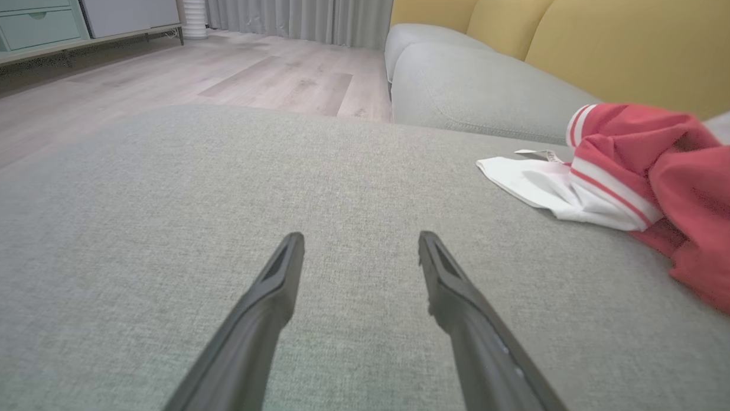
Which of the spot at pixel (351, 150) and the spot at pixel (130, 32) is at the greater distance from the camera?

The spot at pixel (130, 32)

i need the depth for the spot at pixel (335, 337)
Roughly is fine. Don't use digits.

Thirteen centimetres

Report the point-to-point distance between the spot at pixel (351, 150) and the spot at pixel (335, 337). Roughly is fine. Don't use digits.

Nineteen centimetres

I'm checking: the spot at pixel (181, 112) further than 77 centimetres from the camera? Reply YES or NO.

NO

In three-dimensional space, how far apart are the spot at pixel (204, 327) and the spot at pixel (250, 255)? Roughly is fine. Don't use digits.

Five centimetres

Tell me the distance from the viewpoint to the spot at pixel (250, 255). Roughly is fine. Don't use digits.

Seventeen centimetres

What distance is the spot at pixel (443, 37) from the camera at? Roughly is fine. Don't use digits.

One hundred fifty-eight centimetres

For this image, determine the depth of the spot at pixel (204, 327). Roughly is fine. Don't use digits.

Thirteen centimetres

